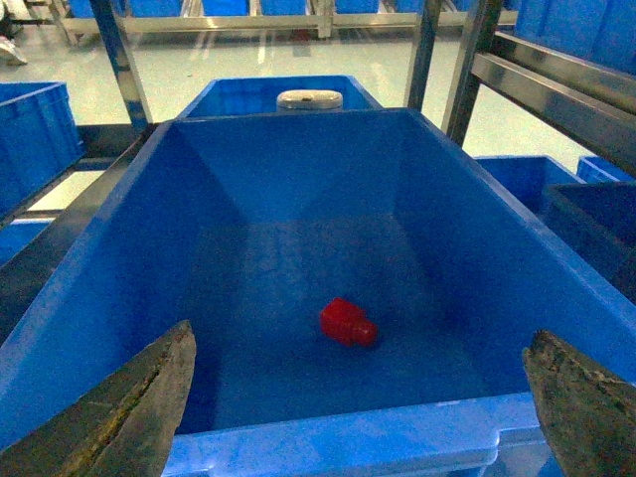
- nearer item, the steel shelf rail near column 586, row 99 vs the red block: the red block
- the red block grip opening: 1.6 in
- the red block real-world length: 2.5 in
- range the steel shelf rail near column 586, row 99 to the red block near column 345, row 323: 19.7 in
